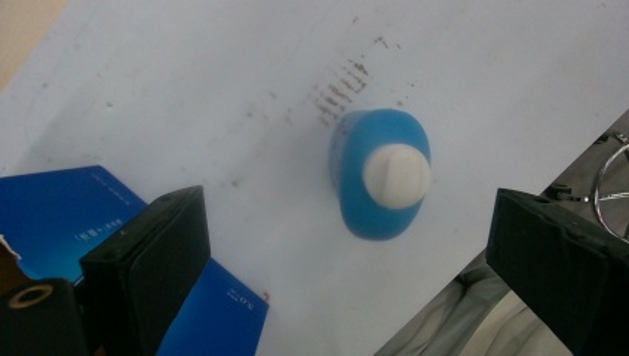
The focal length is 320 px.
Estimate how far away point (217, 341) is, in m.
0.272
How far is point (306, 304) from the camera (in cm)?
37.4
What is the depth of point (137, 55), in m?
0.331
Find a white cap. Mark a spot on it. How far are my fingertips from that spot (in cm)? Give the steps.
Where the fingertips would meet: at (342, 199), depth ≈ 11.4 cm
White cap: at (396, 171), depth ≈ 14.9 cm
Ahead = object depth - fingertip depth = 14.9 - 11.4 = 3.5 cm
Right of the fingertips ≈ 2.8 cm
Down from the fingertips ≈ -1.1 cm
Distance = √(ahead² + right² + down²) = √(3.5² + 2.8² + (-1.1)²) = 4.6 cm
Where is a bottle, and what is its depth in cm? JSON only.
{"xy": [379, 162], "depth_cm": 15.4}
